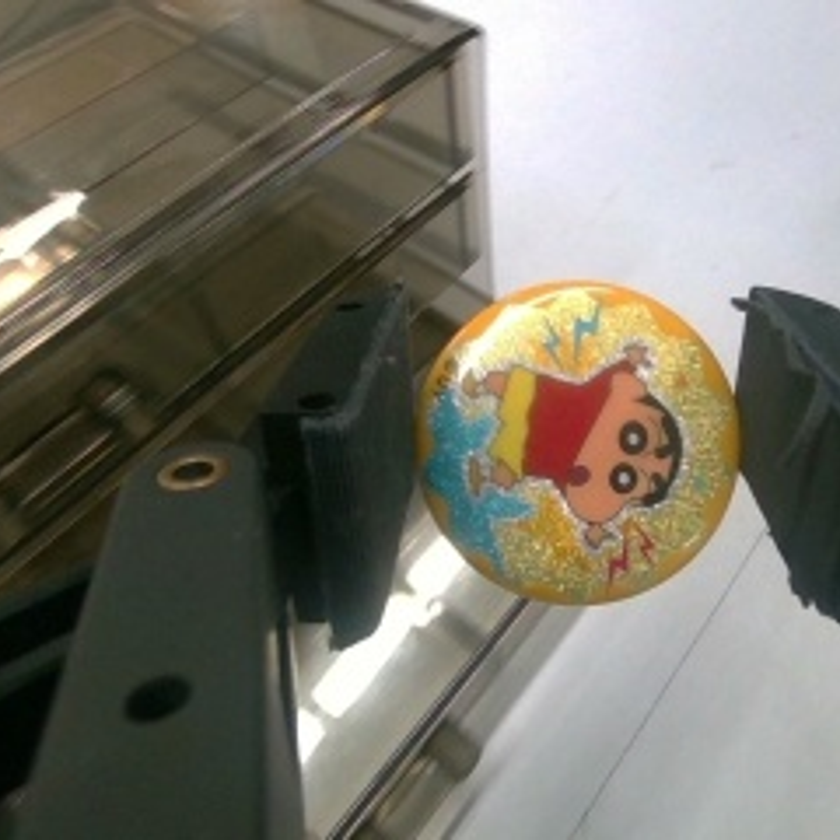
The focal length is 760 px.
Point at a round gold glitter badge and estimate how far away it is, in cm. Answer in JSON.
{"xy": [579, 435], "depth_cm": 9.6}
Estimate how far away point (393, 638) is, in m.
0.192
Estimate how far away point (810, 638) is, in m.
0.196
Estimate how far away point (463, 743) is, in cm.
17.9
